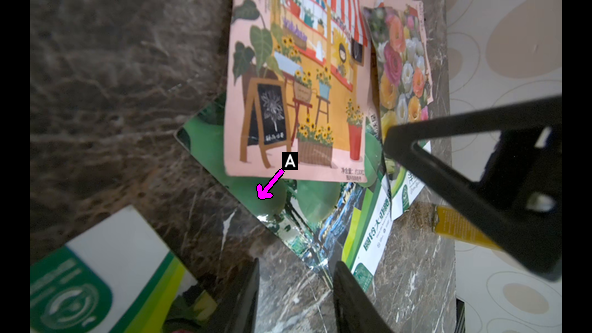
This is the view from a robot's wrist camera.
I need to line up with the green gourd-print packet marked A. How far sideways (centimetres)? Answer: Left by 1.8 centimetres
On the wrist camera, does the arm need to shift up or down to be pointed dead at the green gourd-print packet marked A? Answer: Up
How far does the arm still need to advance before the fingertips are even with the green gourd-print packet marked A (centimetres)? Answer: About 2.0 centimetres
